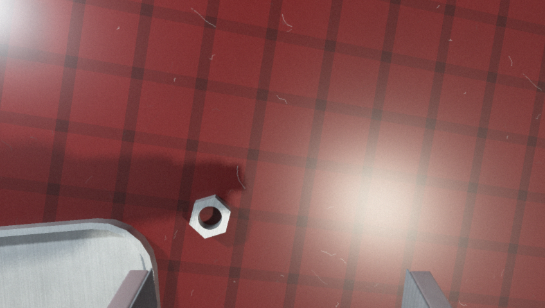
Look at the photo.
Q: The nut is on the left or the right of the end effector?
A: Left.
Q: Is the nut still farther away than 5 inches along the line the tool tip is pointing? Answer yes or no.
A: No.
